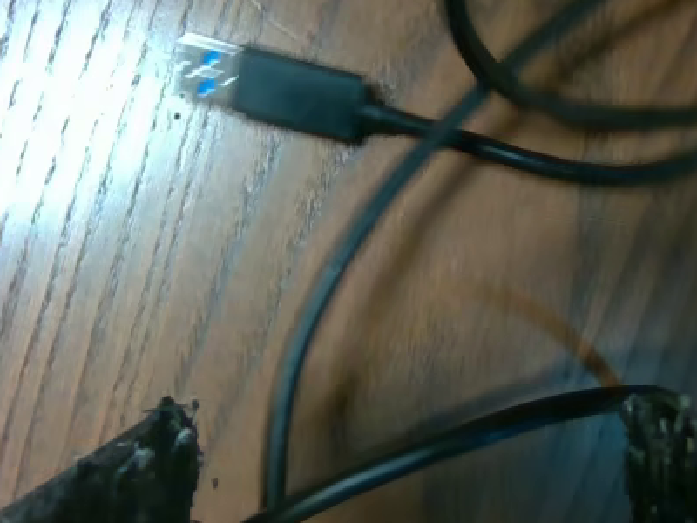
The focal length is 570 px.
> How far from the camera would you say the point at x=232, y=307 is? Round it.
It's roughly 13 centimeters from the lens.
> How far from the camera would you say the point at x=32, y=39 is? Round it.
It's roughly 13 centimeters from the lens.
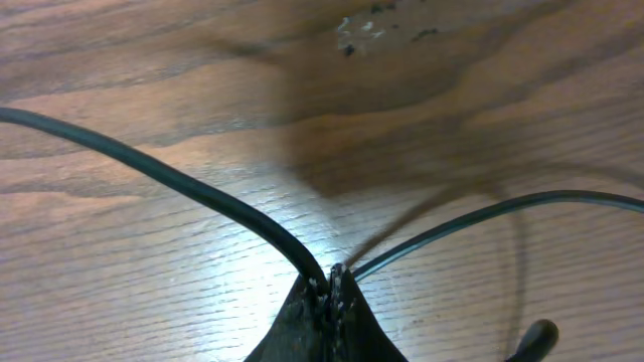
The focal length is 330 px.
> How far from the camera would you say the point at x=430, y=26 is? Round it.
It's roughly 12 centimeters from the lens.
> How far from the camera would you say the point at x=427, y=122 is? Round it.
It's roughly 13 centimeters from the lens.
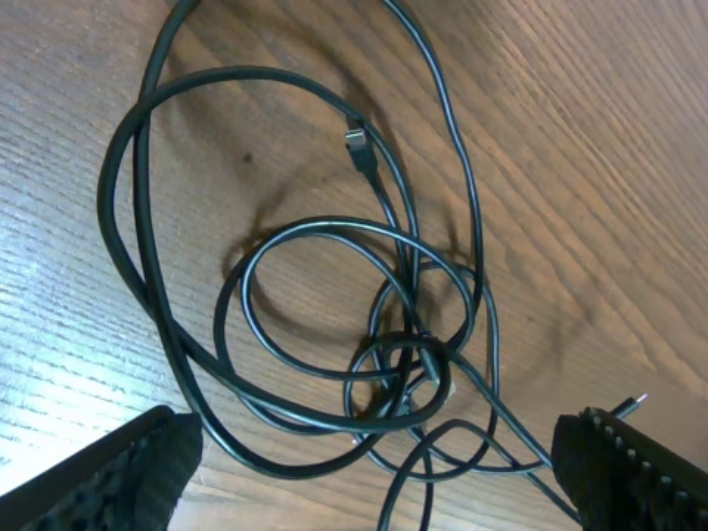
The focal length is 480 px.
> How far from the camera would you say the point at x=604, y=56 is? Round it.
It's roughly 27 centimeters from the lens.
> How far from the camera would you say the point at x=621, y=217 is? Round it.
It's roughly 31 centimeters from the lens.
